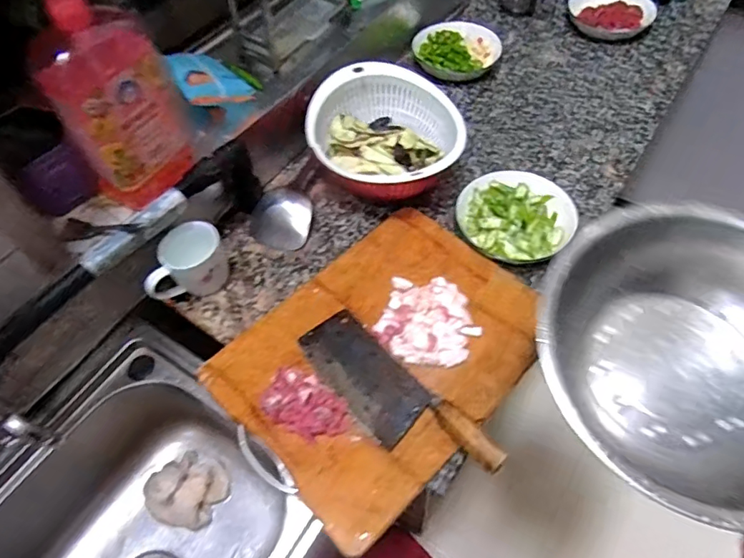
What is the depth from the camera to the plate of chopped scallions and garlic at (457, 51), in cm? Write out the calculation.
Edges: (411, 51), (502, 51)
True size across the view ≈ 18.2 cm
Size in the image = 502 − 411 = 91 px
Focal length ≈ 500 px
Depth = focal length × true size ÷ size in the image = 500 × 18.2 ÷ 91 = 100.0 cm
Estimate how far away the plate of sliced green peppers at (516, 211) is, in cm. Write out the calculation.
Edges: (455, 217), (578, 217)
True size across the view ≈ 18.5 cm
Size in the image = 578 − 455 = 123 px
Depth = focal length × true size ÷ size in the image = 500 × 18.5 ÷ 123 = 75.2 cm
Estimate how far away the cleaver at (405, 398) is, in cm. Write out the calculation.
Edges: (323, 320), (494, 472)
True size across the view ≈ 26.9 cm
Size in the image = √((494 − 323)² + (472 − 320)²) = 229 px
Depth = focal length × true size ÷ size in the image = 500 × 26.9 ÷ 229 = 58.7 cm
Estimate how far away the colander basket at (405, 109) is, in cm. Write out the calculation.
Edges: (304, 130), (467, 131)
True size across the view ≈ 26.3 cm
Size in the image = √((467 − 304)² + (131 − 130)²) = 163 px
Depth = focal length × true size ÷ size in the image = 500 × 26.3 ÷ 163 = 80.7 cm
